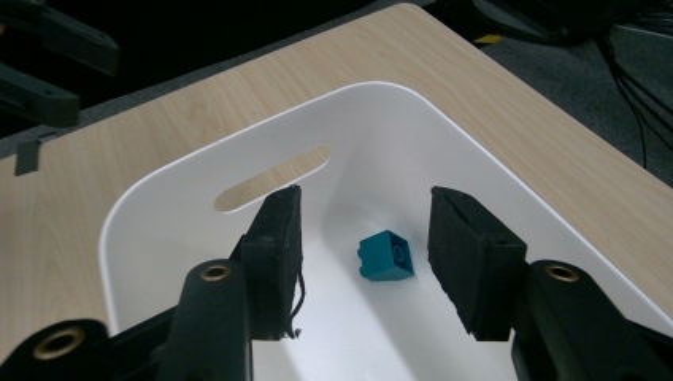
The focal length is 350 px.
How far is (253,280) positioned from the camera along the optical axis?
0.069 metres

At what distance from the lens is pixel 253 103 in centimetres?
40.6

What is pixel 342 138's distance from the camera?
0.230 metres

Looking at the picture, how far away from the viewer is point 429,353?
25.4 centimetres

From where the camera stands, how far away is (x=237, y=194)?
339 mm

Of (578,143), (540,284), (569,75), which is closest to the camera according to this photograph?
(540,284)

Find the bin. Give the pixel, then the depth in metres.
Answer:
(159,197), 0.179 metres

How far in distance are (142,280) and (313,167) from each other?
0.692ft

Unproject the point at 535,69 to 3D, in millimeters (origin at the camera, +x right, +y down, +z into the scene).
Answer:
(805, -488, 1380)

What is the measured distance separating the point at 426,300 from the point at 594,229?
17.3 cm

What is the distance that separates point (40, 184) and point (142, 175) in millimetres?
103

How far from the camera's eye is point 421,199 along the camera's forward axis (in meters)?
0.245

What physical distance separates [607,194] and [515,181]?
23.7 centimetres

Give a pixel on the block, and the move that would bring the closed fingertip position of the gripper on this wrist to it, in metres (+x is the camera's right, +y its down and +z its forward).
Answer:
(386, 256), offset (0.030, 0.045, 0.155)

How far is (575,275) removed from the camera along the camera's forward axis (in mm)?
66

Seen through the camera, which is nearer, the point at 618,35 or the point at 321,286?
the point at 321,286

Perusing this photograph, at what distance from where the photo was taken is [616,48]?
4.669 feet

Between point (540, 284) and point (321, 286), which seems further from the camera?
point (321, 286)

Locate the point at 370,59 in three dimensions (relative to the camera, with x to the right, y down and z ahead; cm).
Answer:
(4.5, -16.8, 44.3)
